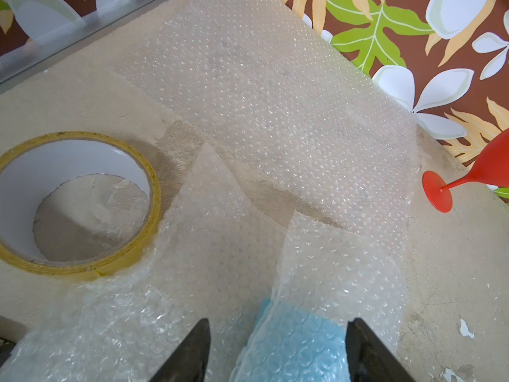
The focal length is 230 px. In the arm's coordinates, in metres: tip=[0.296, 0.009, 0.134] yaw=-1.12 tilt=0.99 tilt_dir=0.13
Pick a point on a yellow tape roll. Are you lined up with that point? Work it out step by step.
Yellow tape roll: at (31, 152)
Going straight down, the gripper lands at: (219, 326)
Offset right in the picture ~ -0.134 m
Offset up in the picture ~ 0.090 m
Picture right, in the arm's axes = (cos(yaw), sin(yaw)) = (cos(-1.12), sin(-1.12)) = (0.436, -0.900)
Picture up, in the arm's axes = (-sin(yaw), cos(yaw)) = (0.900, 0.436)
Move = offset right * picture right + offset up * picture up = -0.134 * (0.436, -0.900) + 0.090 * (0.900, 0.436) = (0.023, 0.160) m
New position = tip + move = (0.296, 0.009) + (0.023, 0.160) = (0.319, 0.169) m
Distance to move = sqrt(0.023**2 + 0.160**2) = 0.162 m
Lined up (within 0.02 m)? 0.162 >= 0.02, so no
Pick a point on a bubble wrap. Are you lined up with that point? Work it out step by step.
Bubble wrap: at (234, 64)
Going straight down, the gripper lands at: (219, 326)
Offset right in the picture ~ -0.015 m (as if seen from straight overhead; perspective puts the point's pixel right of the landing spot)
Offset up in the picture ~ 0.287 m
Picture right, in the arm's axes = (cos(yaw), sin(yaw)) = (cos(-1.12), sin(-1.12)) = (0.436, -0.900)
Picture up, in the arm's axes = (-sin(yaw), cos(yaw)) = (0.900, 0.436)
Move = offset right * picture right + offset up * picture up = -0.015 * (0.436, -0.900) + 0.287 * (0.900, 0.436) = (0.252, 0.139) m
New position = tip + move = (0.296, 0.009) + (0.252, 0.139) = (0.548, 0.148) m
Distance to move = sqrt(0.252**2 + 0.139**2) = 0.288 m
Lined up (within 0.02 m)? 0.288 >= 0.02, so no
